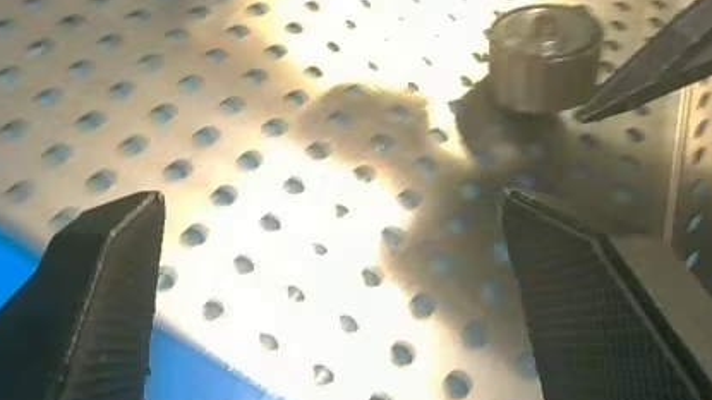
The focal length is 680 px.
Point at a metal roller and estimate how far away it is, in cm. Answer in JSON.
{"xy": [544, 47], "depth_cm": 21.0}
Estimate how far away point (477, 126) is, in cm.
22.4
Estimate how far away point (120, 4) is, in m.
0.236
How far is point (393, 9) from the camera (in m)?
0.257
